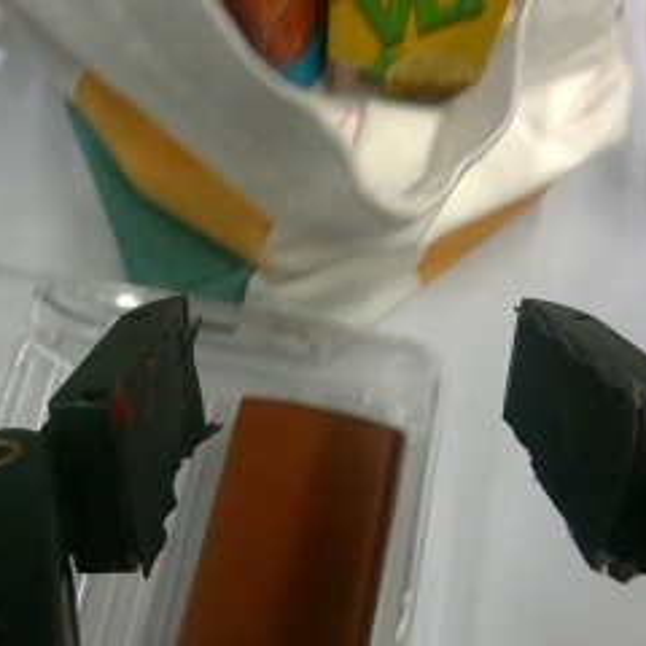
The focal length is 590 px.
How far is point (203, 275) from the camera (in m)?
0.215
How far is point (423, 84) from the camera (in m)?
0.244
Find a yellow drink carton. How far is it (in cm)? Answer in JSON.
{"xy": [407, 47], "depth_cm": 22.6}
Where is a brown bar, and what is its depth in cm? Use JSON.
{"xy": [289, 571], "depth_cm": 15.3}
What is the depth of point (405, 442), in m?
0.162
